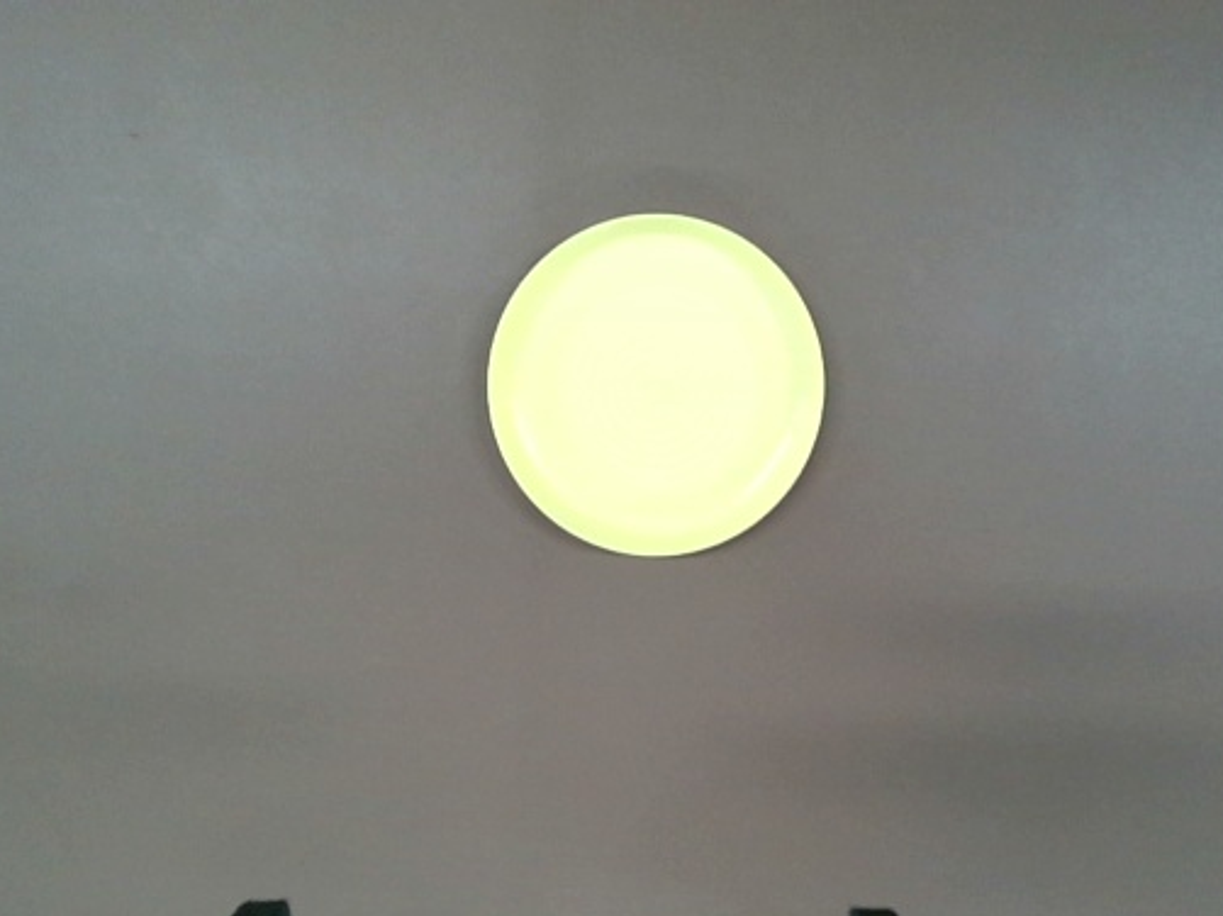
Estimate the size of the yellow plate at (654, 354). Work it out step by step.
Real size ≈ 18.4 cm
Edges: (655, 215), (655, 554)
Size in the image = 554 - 215 = 339 px
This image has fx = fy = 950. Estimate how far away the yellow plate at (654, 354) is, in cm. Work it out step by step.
Depth = focal length · real size / size in the image = 950 · 18.4 / 339 = 51.6 cm
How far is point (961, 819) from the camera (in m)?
0.58
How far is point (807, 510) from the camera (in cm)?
54.6
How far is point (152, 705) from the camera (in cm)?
57.8
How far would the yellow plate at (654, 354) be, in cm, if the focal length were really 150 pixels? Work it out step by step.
Depth = focal length · real size / size in the image = 150 · 18.4 / 339 = 8.1 cm
